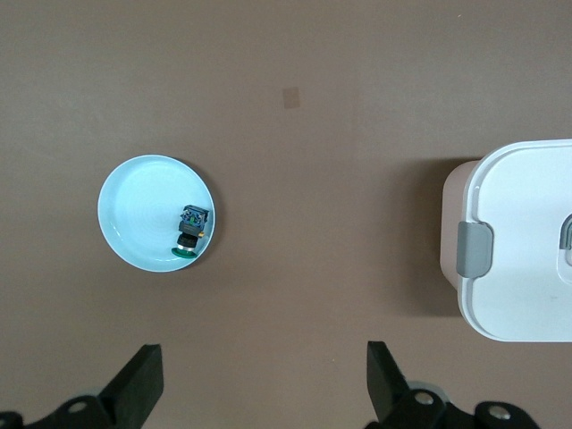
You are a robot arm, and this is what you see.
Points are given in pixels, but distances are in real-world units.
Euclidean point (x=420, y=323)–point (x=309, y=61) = 45 cm
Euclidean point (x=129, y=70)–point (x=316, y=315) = 49 cm
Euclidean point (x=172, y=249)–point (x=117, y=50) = 31 cm
